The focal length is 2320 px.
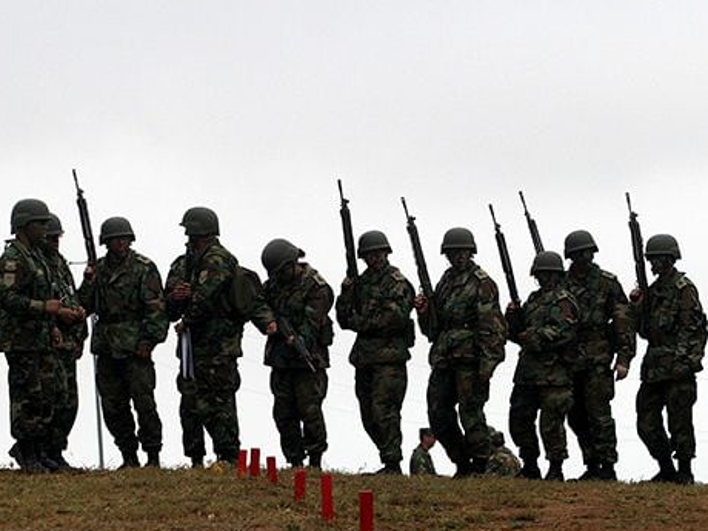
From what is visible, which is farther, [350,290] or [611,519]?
[350,290]

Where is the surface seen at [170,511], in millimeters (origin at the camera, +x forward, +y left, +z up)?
(21337, 1697, -2273)

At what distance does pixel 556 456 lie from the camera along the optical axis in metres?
27.2

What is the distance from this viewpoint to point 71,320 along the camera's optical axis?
81.2 ft

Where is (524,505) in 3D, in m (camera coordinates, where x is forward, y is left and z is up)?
(23.12, -1.69, -2.39)

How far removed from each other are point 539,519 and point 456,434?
4.93 metres

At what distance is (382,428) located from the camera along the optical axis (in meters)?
26.8

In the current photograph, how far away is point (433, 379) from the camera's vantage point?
2712 centimetres

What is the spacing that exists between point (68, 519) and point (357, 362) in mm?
6610

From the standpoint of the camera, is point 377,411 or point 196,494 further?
point 377,411

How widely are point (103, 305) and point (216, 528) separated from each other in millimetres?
5650

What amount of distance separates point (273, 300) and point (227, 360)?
108 cm

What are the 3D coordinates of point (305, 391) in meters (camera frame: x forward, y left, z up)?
(26.67, 0.56, -1.45)

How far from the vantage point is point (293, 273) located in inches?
1056

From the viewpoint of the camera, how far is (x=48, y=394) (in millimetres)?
24945

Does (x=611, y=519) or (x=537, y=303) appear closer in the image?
(x=611, y=519)

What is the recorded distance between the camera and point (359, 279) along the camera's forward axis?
27026 millimetres

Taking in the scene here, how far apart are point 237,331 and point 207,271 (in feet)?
2.61

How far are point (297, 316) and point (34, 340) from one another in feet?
10.9

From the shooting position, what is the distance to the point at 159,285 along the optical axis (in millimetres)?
25605

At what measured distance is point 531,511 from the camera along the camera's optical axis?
22.8 meters
